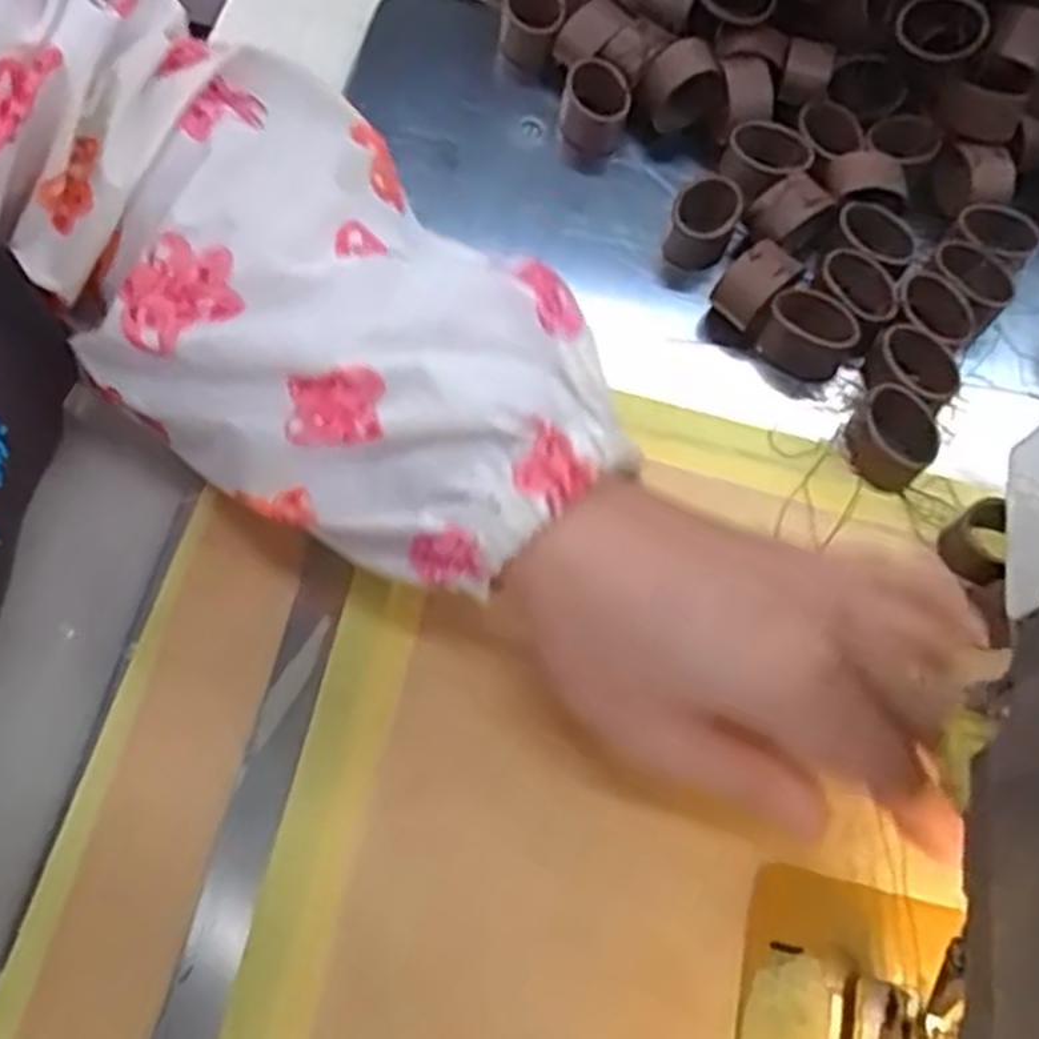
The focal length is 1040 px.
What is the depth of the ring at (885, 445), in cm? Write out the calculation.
Edges: (919, 398), (859, 477)
Actual size ~ 3.4 cm
Apparent size = sqrt((919 - 859)**2 + (477 - 398)**2) = 99 px
Distance = focal length * actual size / apparent size = 1040 * 3.4 / 99 = 35.7 cm
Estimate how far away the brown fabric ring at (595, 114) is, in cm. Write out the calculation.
Edges: (605, 59), (581, 169)
Actual size ~ 4.4 cm
Apparent size = sqrt((605 - 581)**2 + (169 - 59)**2) = 113 px
Distance = focal length * actual size / apparent size = 1040 * 4.4 / 113 = 40.5 cm
